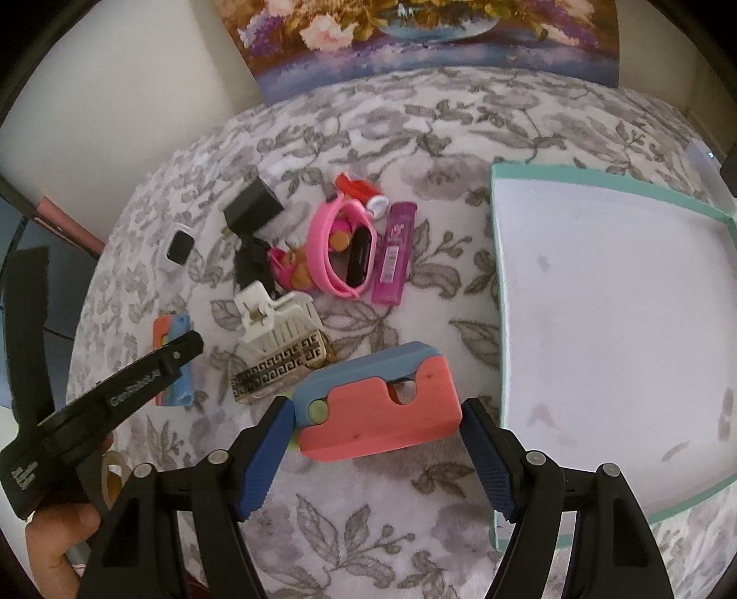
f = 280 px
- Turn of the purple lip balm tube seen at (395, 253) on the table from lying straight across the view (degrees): 78 degrees
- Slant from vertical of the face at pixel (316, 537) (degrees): 90 degrees
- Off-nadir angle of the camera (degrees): 29 degrees
